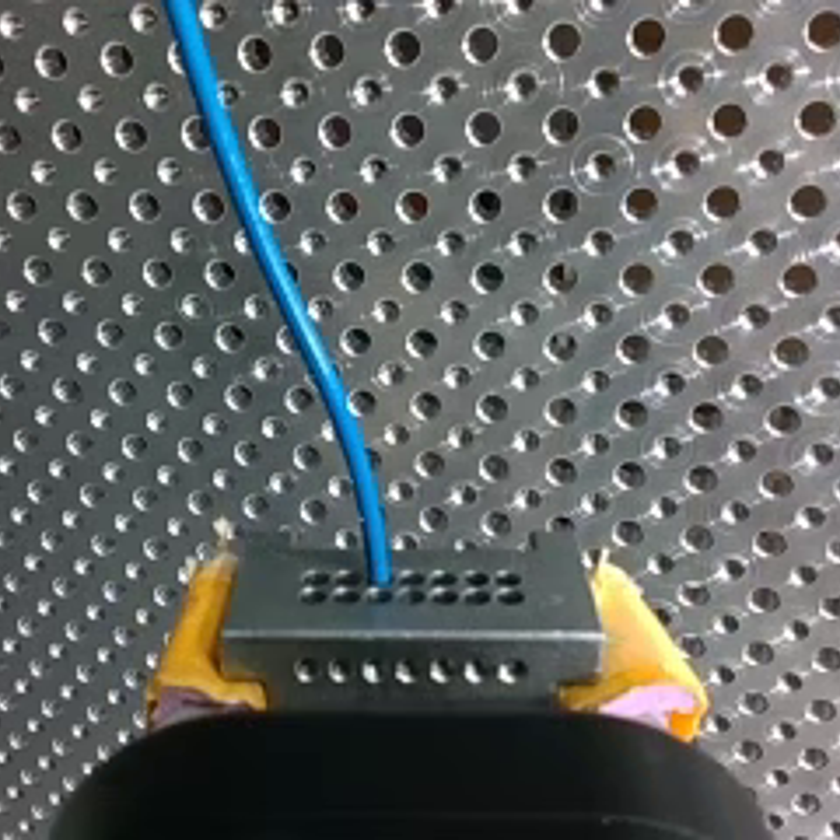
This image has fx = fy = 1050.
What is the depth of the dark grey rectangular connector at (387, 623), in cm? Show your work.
Actual size ~ 4.0 cm
Edges: (225, 623), (600, 623)
Apparent size = 600 - 225 = 375 px
Distance = focal length * actual size / apparent size = 1050 * 4.0 / 375 = 11.2 cm
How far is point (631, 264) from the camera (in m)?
0.280
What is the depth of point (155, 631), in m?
0.385
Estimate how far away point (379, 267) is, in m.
0.298
